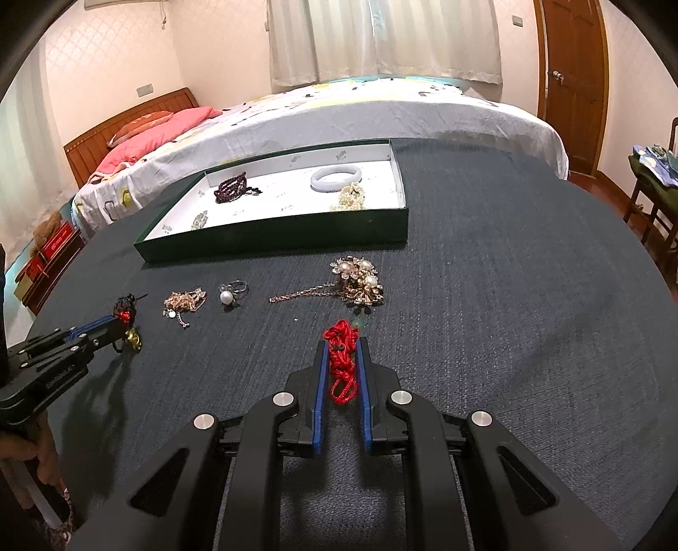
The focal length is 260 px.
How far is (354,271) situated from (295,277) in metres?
0.05

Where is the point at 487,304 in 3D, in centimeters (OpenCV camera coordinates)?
(10.3, 1.4, 16.4)

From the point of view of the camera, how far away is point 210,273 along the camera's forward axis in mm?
234

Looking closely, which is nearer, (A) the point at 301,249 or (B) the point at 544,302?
(B) the point at 544,302

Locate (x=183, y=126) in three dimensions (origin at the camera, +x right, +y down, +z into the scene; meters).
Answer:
(-0.928, -0.924, 1.094)

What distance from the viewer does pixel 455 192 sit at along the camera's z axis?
0.921 ft

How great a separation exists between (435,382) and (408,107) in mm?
525

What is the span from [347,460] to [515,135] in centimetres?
63.1

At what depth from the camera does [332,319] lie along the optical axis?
0.582 feet

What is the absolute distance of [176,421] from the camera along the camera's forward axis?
132 mm

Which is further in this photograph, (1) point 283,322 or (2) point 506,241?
(2) point 506,241

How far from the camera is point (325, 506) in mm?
95

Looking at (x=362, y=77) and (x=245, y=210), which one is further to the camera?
(x=362, y=77)

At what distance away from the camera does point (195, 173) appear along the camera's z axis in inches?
22.59

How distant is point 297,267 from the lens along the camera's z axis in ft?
0.72

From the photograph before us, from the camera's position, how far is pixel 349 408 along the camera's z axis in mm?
133

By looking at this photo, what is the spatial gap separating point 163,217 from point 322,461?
1.198ft

